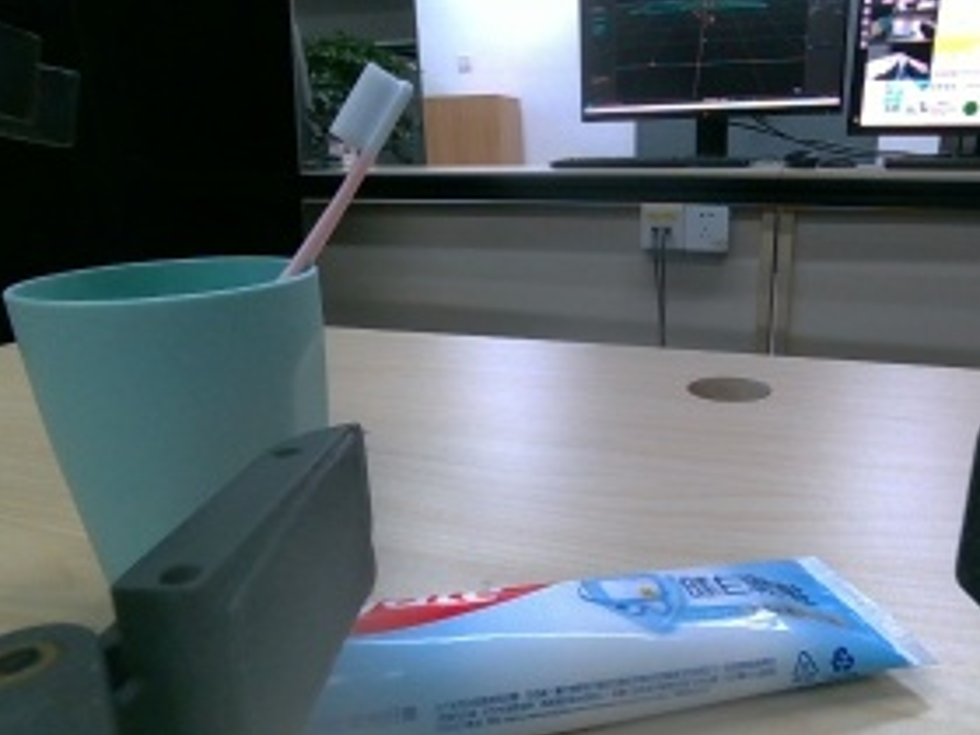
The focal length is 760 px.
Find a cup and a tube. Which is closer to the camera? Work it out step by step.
Cup: at (162, 390), depth ≈ 20.6 cm
Tube: at (614, 649), depth ≈ 18.3 cm
Comparison: 18.3 < 20.6
Closer to the camera: tube
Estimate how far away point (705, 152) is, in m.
1.82
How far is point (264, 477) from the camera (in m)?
0.08
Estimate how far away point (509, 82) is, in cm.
290.2
